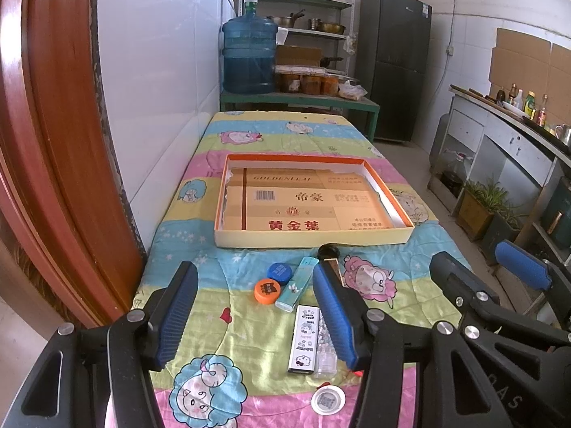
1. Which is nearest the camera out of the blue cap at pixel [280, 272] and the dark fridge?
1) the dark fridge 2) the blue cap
2)
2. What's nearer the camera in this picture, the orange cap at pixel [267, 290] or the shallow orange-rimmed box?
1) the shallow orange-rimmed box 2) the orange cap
2)
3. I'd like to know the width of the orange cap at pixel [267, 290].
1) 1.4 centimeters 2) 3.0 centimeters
2)
